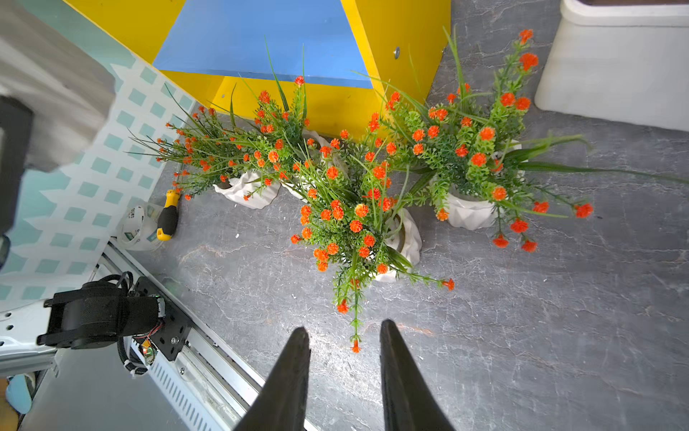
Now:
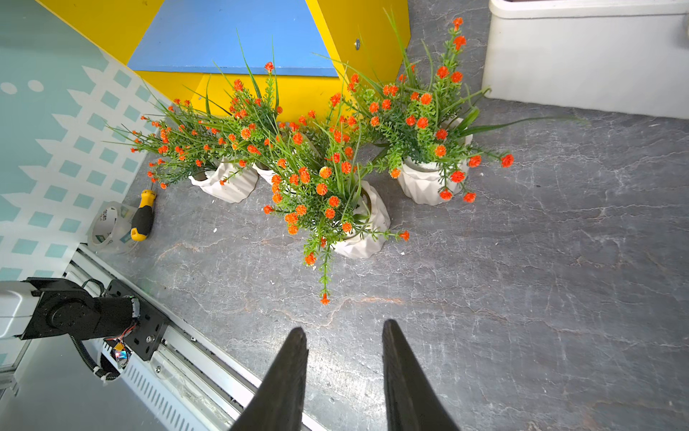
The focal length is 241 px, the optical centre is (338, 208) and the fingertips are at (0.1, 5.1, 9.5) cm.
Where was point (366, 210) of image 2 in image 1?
[400, 240]
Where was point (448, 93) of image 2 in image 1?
[507, 120]
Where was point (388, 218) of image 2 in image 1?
[420, 243]
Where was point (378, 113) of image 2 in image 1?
[423, 141]
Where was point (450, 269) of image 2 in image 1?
[489, 304]
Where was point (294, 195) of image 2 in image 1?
[324, 228]
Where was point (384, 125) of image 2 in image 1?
[428, 152]
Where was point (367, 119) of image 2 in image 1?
[408, 145]
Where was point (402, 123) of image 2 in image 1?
[448, 150]
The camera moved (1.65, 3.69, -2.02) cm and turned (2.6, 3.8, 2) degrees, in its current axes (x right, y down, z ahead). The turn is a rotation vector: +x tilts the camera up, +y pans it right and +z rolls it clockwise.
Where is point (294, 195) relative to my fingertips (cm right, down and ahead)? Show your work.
Same point in image 1: (324, 228)
Lens distortion: small
Corrected for the turn = (324, 228) rotated by (-2.6, -3.8, -2) degrees = (309, 240)
Shift in y = 240 - 195 = 45 px
Pixels from centre = 240 - 208 = 32 px
Depth = (focal length · move down - pixels from centre · move ahead) / shift = (241 · 3.69 - 32 · (-2.02)) / 45 = (889.29 - (-64.64)) / 45 = 953.93 / 45 = 21.2 cm
Right of the camera = (x - centre x) · depth / focal length = (294 - 338) · 21.2 / 241 = -3.9 cm
Down from the camera = (y - centre y) · depth / focal length = (195 - 208) · 21.2 / 241 = -1.1 cm
From the fingertips = (right, down, depth) - fingertips = (-3.9, -1.1, 21.2) - (0.1, 5.1, 9.5) = (-4.0, -6.2, 11.7) cm
Is that point where the fingertips would close? no
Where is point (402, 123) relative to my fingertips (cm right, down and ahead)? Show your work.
Same point in image 1: (448, 150)
Lens distortion: small
Corrected for the turn = (448, 150) rotated by (-2.6, -3.8, -2) degrees = (426, 159)
Shift in y = 159 - 123 = 36 px
Pixels from centre = 159 - 208 = -49 px
Depth = (focal length · move down - pixels from centre · move ahead) / shift = (241 · 3.69 - (-49) · (-2.02)) / 36 = (889.29 - 98.98) / 36 = 790.31 / 36 = 22.0 cm
Right of the camera ≈ 5.7 cm
Down from the camera ≈ -7.2 cm
From the fingertips = (right, down, depth) - fingertips = (5.7, -7.2, 22.0) - (0.1, 5.1, 9.5) = (5.6, -12.3, 12.5) cm
Is that point where the fingertips would close? no
